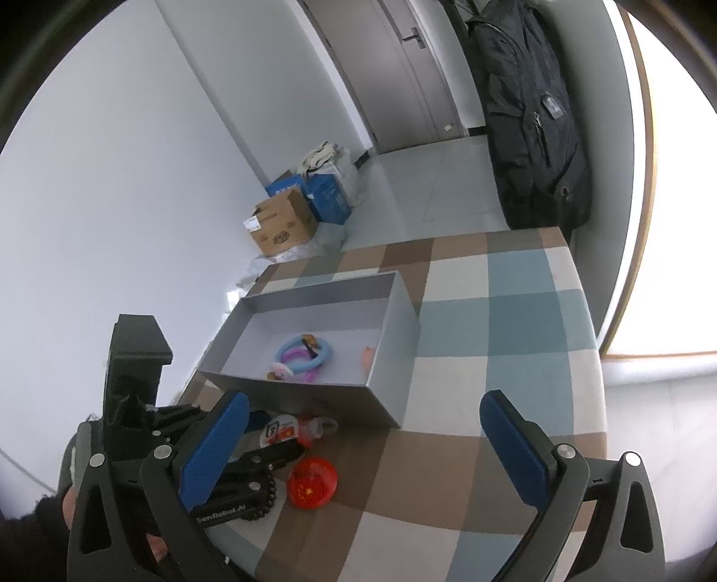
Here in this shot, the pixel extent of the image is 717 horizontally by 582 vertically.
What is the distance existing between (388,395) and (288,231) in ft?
3.68

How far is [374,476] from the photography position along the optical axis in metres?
0.16

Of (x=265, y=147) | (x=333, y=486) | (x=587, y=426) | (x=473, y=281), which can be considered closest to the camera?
(x=587, y=426)

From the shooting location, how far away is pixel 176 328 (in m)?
0.91

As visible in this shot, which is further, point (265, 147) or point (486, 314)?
point (265, 147)

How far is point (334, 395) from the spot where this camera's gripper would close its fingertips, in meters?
0.04

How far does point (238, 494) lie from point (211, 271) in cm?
113.7

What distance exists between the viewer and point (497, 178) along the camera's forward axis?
41.3 centimetres

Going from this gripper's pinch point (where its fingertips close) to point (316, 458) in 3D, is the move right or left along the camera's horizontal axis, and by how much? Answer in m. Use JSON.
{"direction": "left", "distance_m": 0.038}

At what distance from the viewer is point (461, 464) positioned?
14.5cm

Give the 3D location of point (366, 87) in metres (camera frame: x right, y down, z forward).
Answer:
(0.002, -1.928, 1.813)

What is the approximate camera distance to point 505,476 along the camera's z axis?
0.13 m

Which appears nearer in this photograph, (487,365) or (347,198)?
(487,365)

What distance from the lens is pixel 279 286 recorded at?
390 millimetres

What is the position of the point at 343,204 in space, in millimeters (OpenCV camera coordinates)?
(-125, -590, 1446)

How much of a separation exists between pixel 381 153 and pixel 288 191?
1.61 metres

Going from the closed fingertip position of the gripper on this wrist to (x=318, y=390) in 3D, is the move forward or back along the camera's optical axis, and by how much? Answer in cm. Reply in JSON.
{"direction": "forward", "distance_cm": 3.0}

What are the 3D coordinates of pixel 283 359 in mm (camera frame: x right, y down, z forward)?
(-83, 49, 267)

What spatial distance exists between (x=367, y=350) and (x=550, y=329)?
15.4cm

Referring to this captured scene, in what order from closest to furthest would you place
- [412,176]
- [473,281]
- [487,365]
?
[487,365] < [473,281] < [412,176]

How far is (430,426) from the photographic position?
6.77 inches

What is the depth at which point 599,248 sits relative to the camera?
1.046 feet

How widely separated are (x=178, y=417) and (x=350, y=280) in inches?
7.32

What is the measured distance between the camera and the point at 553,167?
0.966 ft

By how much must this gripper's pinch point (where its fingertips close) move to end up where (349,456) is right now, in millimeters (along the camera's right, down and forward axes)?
(-13, 68, 49)

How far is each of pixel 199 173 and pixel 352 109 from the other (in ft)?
5.58
